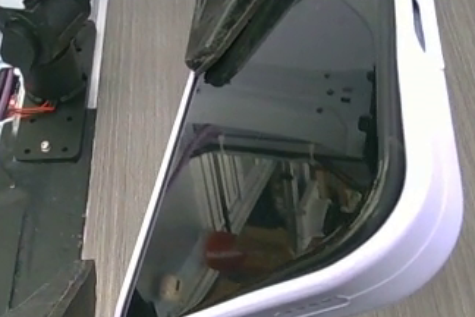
Operator: Measure how far the phone at (305, 209) is from the gripper's fingertips. Report lengths in cm. Round it. Just the number.
Robot: 6
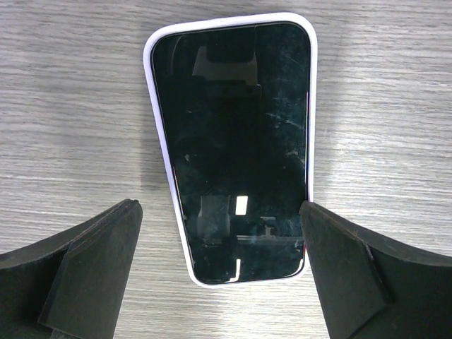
Operator: Measure how far the phone at (231, 80) is from the gripper's fingertips. Report lengths in cm. Round it. Just the number.
Robot: 6
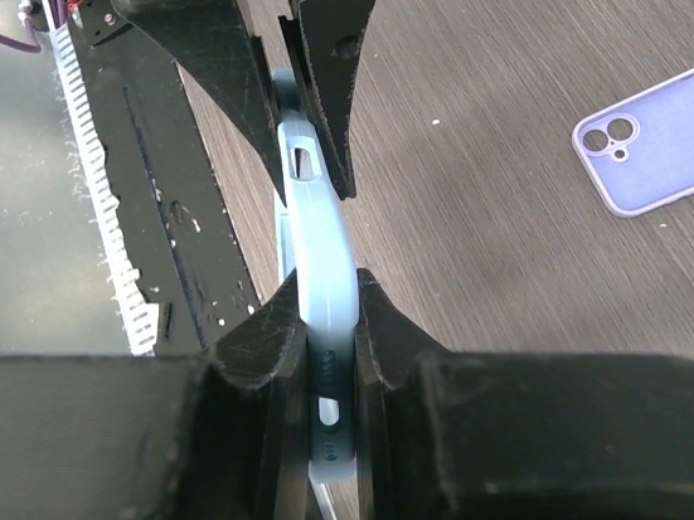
Operator: Measure how far the lilac case at (669, 142) is from the gripper's fingertips. Report lengths in cm. Round it. Just the number.
Robot: 30
